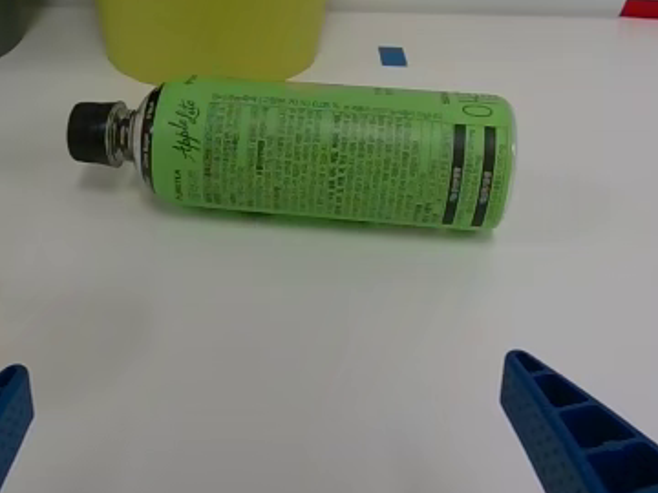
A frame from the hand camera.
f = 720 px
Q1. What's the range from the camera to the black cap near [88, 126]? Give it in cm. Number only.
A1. 34.2

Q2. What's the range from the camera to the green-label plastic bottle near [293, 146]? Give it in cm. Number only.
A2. 31.4

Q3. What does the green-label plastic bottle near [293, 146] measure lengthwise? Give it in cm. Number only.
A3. 20.4

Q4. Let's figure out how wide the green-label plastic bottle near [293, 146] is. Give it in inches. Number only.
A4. 2.4

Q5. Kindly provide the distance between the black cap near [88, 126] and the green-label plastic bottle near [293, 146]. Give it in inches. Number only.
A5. 4.0

